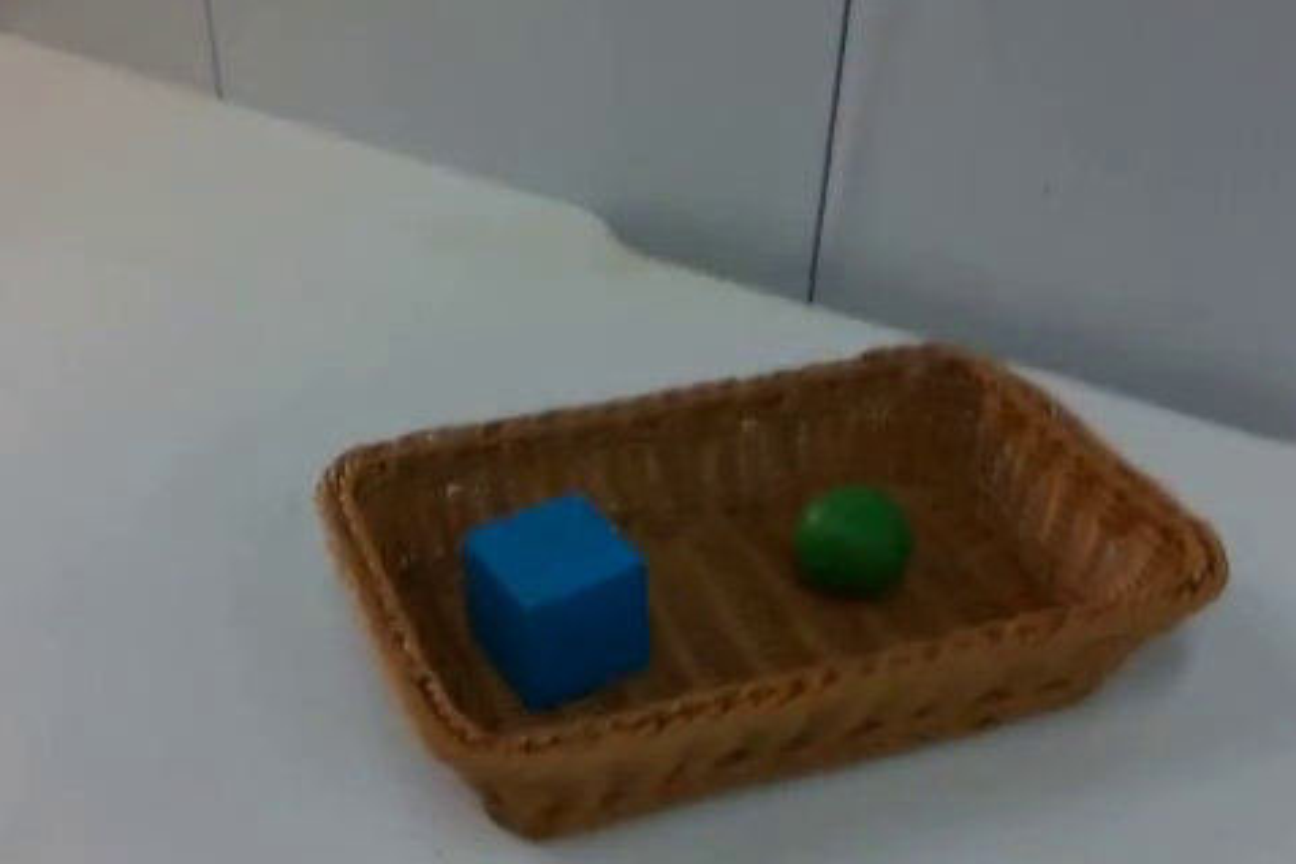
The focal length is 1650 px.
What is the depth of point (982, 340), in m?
0.847
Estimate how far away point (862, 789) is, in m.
0.590
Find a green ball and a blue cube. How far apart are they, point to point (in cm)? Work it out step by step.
Green ball: pixel (854, 533), depth ≈ 62.3 cm
Blue cube: pixel (552, 574), depth ≈ 57.4 cm
Offset across the image ≈ 11.4 cm
Depth offset = 62.3 - 57.4 = 4.9 cm
Distance = √(offset across the image² + depth offset²) = √(11.4² + 4.9²) = 12.4 cm
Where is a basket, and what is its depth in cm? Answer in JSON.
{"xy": [1055, 555], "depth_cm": 65.1}
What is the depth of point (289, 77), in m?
0.992
